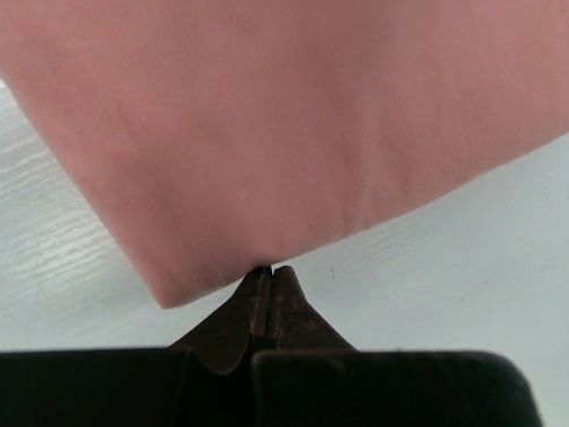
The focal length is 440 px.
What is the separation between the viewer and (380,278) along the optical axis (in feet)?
0.606

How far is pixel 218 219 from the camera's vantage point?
0.456 feet

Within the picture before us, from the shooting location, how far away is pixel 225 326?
3.58 inches

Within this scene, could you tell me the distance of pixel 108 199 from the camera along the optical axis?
0.436 feet

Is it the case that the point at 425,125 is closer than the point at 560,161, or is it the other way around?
the point at 425,125

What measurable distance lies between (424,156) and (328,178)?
33 millimetres

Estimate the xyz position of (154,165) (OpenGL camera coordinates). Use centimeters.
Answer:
(-3.8, 1.4, -13.0)

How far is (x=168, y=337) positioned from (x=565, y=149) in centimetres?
17.8

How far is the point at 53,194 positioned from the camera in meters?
0.140

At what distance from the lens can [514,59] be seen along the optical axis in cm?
13.7

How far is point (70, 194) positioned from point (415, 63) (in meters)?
0.115

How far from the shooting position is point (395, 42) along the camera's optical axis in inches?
5.08

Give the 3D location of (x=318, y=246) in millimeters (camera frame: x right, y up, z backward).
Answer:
(12, -11, -149)

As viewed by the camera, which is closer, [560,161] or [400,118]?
[400,118]

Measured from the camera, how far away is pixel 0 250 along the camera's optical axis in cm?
14.4

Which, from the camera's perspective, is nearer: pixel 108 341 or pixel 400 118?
pixel 400 118

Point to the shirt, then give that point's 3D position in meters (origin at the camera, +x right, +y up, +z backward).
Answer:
[301,94], at (0.005, 0.035, -0.130)
